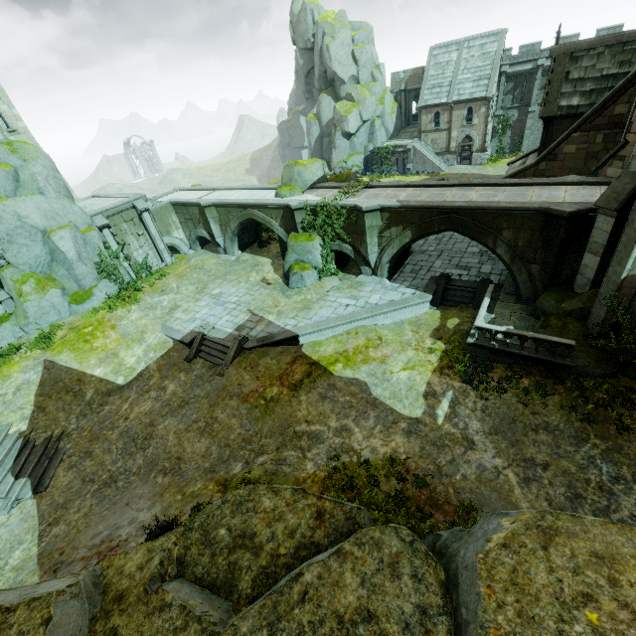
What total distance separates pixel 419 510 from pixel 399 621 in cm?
865

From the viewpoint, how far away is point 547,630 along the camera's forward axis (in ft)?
8.62

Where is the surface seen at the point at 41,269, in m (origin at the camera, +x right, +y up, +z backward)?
(-18.43, 3.21, -21.17)

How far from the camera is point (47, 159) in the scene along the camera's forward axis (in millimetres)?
20734

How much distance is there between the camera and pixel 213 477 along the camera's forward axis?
523 inches

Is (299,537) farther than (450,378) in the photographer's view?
No

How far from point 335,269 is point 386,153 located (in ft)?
101

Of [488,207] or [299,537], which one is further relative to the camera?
[488,207]

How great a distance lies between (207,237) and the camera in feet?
93.2

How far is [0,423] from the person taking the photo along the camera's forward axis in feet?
52.3

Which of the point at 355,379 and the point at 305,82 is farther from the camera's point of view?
the point at 305,82

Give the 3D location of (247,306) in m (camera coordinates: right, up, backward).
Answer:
(-4.65, 0.76, -21.12)

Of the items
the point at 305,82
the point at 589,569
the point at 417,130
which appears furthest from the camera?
the point at 305,82

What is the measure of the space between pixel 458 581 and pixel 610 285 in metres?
13.6

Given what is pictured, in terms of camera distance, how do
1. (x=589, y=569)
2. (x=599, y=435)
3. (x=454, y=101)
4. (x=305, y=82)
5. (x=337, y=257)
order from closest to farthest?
1. (x=589, y=569)
2. (x=599, y=435)
3. (x=337, y=257)
4. (x=454, y=101)
5. (x=305, y=82)

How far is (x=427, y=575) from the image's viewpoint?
3.46m

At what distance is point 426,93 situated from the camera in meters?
41.1

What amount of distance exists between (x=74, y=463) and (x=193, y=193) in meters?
24.3

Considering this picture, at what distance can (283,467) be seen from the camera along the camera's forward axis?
42.9ft

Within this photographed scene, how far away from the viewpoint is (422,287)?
19328 millimetres

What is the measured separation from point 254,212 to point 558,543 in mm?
23692

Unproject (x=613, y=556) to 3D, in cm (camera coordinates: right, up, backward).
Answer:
(265, -213, -285)

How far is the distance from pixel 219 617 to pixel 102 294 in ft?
79.7
